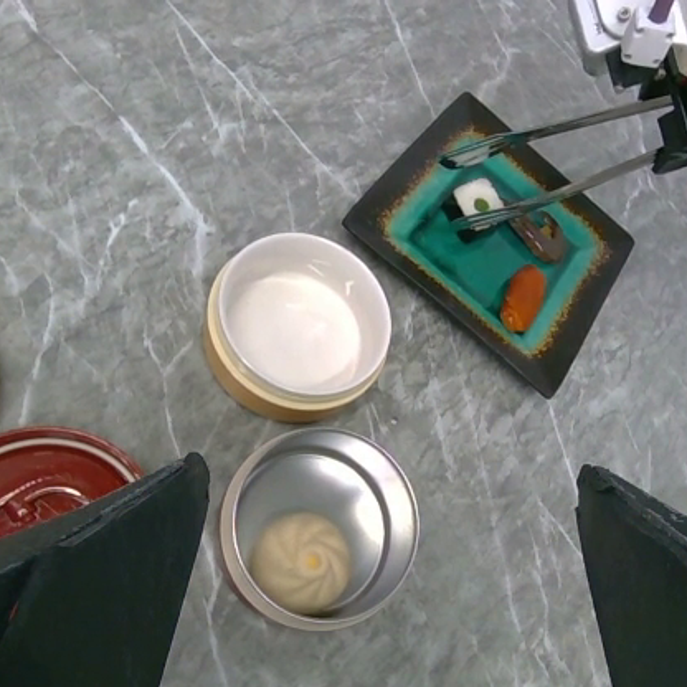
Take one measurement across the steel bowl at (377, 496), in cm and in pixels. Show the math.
True size ≈ 11.6 cm
Opposite edges: (220, 528), (418, 528)
Size in the image = 418 - 220 = 198 px
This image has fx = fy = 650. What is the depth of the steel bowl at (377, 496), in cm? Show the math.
Depth = focal length · true size / size in the image = 650 · 11.6 / 198 = 38.1 cm
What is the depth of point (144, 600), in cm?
11.6
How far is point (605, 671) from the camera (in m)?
0.471
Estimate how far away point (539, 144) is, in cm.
61.8
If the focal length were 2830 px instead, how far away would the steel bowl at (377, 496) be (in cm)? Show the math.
Depth = focal length · true size / size in the image = 2830 · 11.6 / 198 = 165.8 cm
